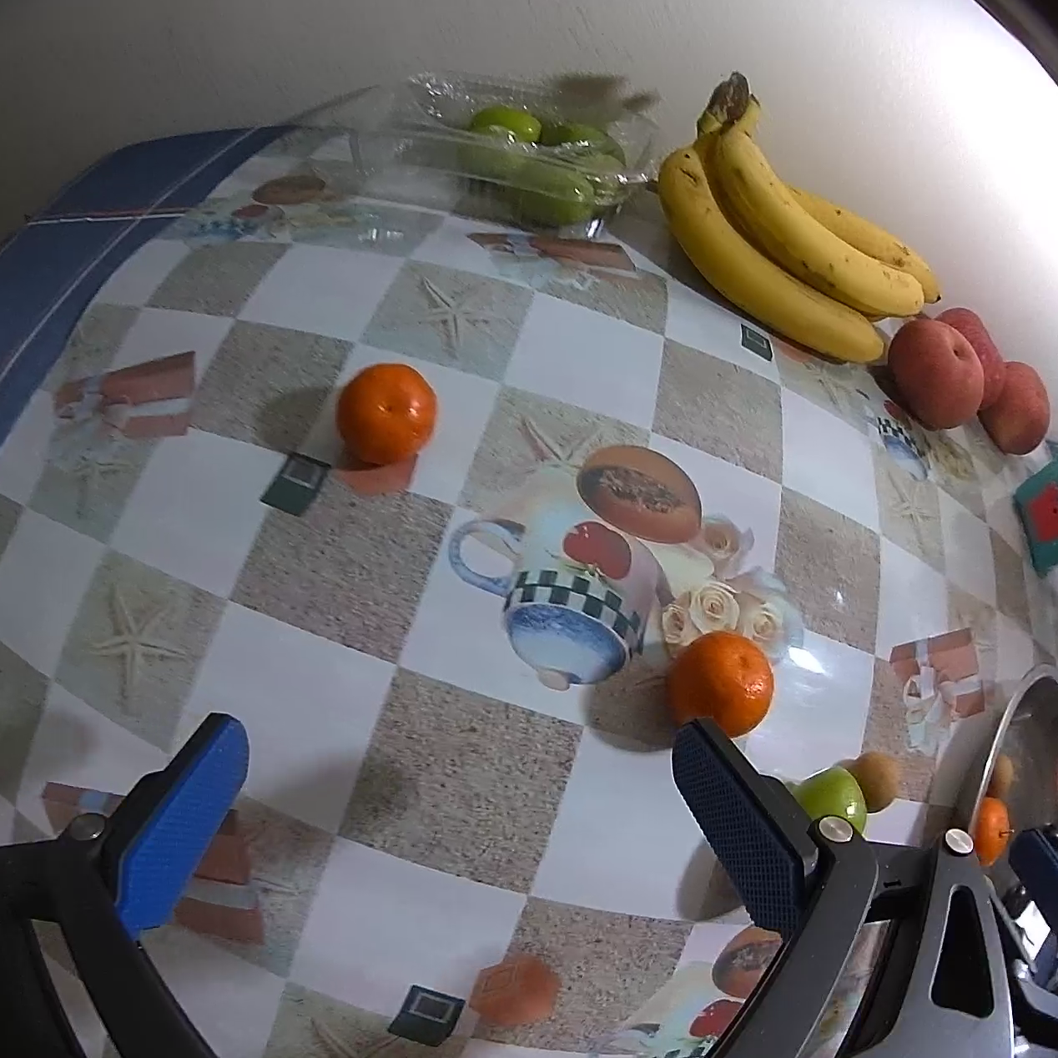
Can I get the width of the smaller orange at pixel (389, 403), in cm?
3.5
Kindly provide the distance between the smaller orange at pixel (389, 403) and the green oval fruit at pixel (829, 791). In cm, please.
20.5
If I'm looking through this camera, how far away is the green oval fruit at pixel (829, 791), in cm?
12.9
